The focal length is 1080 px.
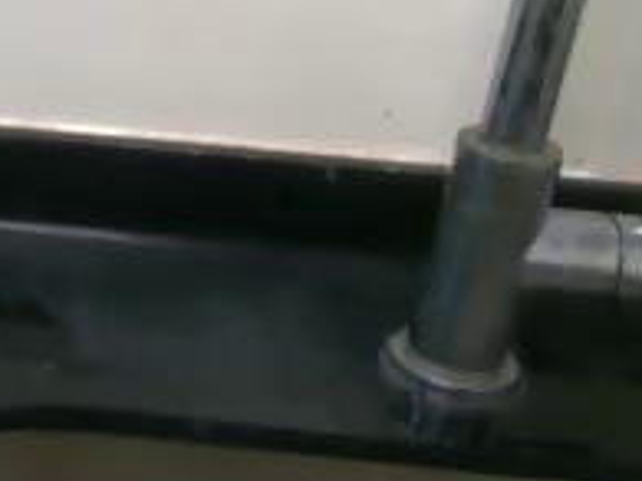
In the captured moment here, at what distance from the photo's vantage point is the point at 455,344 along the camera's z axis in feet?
1.425

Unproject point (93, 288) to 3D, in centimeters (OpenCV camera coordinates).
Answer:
(-9.8, 2.1, 46.5)

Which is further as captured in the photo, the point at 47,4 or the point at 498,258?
the point at 47,4

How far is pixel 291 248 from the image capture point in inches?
20.49

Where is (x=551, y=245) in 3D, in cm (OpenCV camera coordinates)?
(8.0, 0.2, 42.4)

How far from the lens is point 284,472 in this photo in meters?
0.396

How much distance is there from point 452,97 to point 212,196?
116 millimetres

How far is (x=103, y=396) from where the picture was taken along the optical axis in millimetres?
400

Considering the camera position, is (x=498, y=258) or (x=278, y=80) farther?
(x=278, y=80)

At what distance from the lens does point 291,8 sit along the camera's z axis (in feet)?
1.609

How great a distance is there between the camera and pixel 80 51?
0.484 m

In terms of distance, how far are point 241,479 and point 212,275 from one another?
12.4cm

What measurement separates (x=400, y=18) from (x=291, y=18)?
4.7cm

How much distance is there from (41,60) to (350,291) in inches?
6.88

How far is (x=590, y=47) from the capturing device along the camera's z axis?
516 mm

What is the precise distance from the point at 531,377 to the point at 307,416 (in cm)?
10.1

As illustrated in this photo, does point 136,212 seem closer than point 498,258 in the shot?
No

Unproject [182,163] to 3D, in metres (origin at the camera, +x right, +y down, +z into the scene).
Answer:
(-0.063, -0.036, 0.497)

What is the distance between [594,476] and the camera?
0.420m

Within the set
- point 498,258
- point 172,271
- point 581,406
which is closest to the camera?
point 498,258

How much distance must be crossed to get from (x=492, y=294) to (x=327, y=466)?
0.088 meters

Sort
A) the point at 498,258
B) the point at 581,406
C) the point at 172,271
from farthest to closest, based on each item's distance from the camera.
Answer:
the point at 172,271 > the point at 581,406 > the point at 498,258

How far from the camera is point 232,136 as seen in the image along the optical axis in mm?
512
